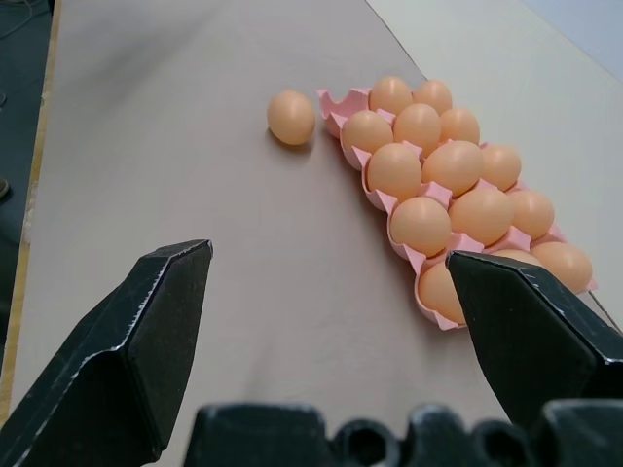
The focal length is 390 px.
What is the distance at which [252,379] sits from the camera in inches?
7.84

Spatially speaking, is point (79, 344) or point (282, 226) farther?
point (282, 226)

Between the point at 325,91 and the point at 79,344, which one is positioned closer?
the point at 79,344

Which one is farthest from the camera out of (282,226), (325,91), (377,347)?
(325,91)

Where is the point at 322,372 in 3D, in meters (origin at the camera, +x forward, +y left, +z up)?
(0.209, -0.008, -0.077)

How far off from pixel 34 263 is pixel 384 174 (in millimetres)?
223

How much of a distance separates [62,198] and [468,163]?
0.922 feet

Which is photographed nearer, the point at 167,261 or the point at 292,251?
the point at 167,261

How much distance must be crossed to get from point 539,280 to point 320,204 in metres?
0.223

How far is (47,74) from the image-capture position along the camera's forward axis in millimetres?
323

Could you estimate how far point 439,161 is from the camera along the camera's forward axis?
28.6 centimetres

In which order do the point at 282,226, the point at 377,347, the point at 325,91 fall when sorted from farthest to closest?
the point at 325,91 → the point at 282,226 → the point at 377,347

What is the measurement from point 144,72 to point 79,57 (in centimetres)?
5.9

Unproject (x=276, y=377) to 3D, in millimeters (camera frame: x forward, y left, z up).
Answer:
(202, 16, -77)

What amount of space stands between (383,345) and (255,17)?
0.412 meters

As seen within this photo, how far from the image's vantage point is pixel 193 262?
86mm

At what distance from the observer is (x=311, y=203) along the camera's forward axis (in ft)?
0.944

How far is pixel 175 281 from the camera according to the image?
0.074 m

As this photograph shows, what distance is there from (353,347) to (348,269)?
5.5 cm

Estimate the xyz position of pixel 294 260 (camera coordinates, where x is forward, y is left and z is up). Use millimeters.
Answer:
(251, 9, -18)

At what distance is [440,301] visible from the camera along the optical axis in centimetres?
22.5

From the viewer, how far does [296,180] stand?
300 mm

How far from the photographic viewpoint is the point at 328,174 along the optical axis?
31.3cm
